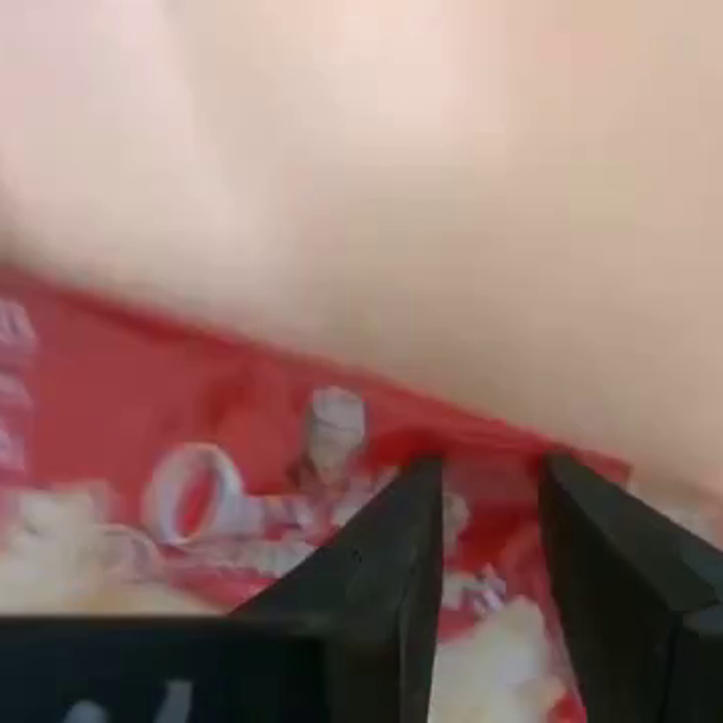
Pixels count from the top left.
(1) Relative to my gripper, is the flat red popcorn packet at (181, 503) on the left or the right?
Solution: Looks like left.
